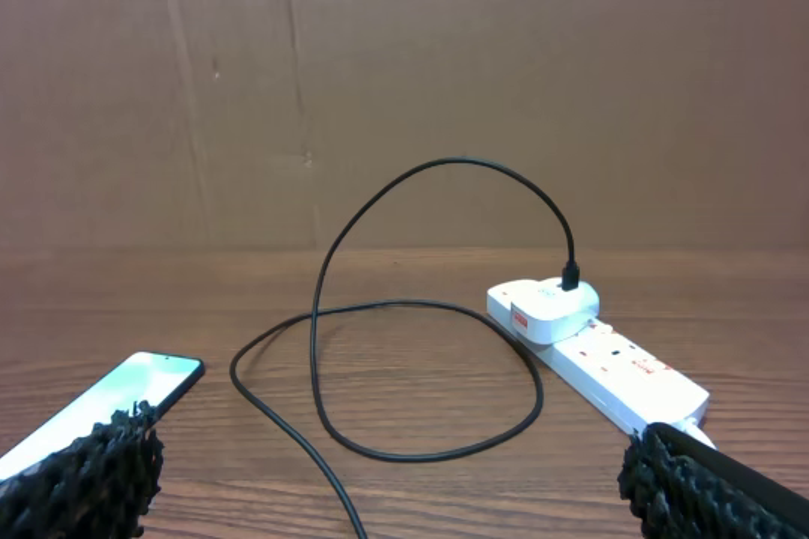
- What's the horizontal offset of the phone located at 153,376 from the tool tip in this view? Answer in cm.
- Left by 20.9 cm
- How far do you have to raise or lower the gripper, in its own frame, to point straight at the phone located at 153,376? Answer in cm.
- Down by 17.7 cm
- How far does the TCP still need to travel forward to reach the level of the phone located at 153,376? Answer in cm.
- 25.4 cm
